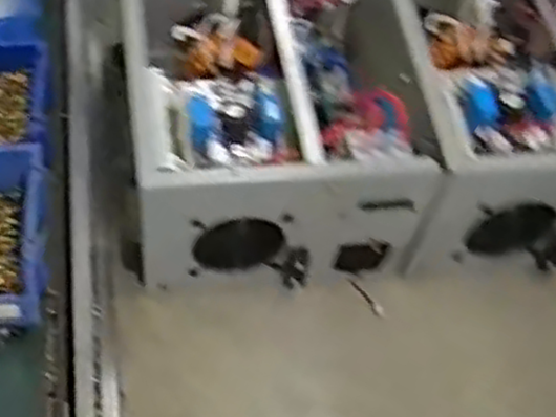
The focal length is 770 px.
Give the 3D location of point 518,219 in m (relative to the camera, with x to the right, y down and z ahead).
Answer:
(0.233, 0.013, 0.772)

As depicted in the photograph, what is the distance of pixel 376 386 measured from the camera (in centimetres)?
74.5

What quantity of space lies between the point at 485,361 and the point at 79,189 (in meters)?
0.481

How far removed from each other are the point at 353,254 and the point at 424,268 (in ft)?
0.331

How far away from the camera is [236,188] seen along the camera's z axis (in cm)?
66.4

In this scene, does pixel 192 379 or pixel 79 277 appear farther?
pixel 79 277

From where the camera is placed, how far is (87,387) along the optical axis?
713 millimetres

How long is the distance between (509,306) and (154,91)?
0.425 m

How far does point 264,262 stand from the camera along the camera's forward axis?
0.751m

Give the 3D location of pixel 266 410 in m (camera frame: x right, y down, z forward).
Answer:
(-0.010, 0.188, 0.701)

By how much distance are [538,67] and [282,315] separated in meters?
0.359

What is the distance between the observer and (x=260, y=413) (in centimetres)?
69.8

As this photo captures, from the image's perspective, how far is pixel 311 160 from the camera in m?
0.677

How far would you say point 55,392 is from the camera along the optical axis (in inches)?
27.04

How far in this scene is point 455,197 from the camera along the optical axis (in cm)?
71.6

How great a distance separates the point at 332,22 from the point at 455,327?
0.424 meters

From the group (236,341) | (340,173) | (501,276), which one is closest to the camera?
(340,173)

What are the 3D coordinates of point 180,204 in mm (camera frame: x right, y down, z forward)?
(-85, -3, 666)

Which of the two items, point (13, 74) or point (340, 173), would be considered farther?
point (13, 74)

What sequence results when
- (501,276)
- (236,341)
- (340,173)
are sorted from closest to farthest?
(340,173) → (236,341) → (501,276)

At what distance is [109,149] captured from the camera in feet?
2.965

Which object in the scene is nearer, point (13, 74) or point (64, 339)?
point (64, 339)

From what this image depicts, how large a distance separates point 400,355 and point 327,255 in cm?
12.7
